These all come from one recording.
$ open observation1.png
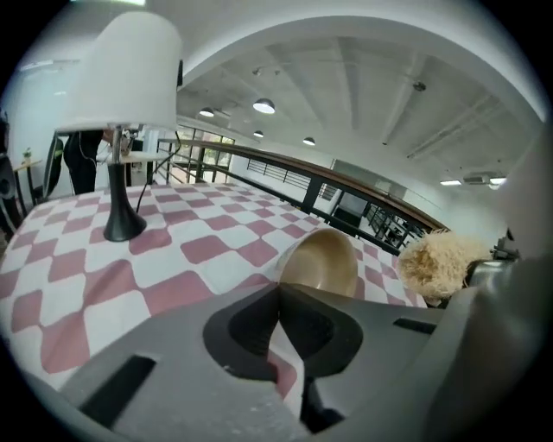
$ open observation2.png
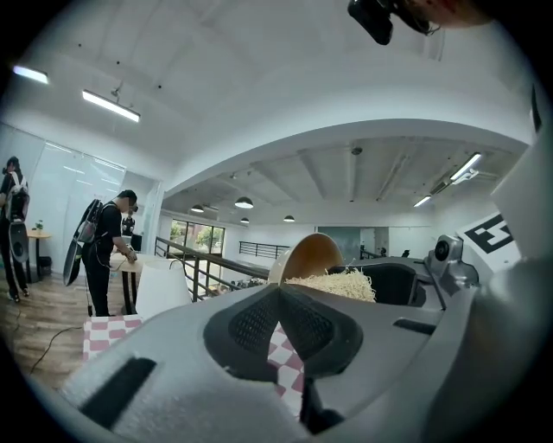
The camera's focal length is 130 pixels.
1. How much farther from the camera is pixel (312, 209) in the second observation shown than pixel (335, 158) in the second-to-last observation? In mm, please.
1213 mm.
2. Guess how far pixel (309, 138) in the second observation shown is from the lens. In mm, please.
1036 mm.
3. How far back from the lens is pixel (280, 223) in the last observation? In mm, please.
7753 mm.
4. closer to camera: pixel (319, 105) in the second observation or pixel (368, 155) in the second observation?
Pixel (319, 105) in the second observation.
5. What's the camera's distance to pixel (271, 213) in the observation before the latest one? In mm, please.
505 mm.
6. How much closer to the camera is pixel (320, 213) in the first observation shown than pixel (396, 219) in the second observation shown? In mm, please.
4568 mm.
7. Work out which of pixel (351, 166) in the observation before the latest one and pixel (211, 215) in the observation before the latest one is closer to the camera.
Pixel (211, 215) in the observation before the latest one.
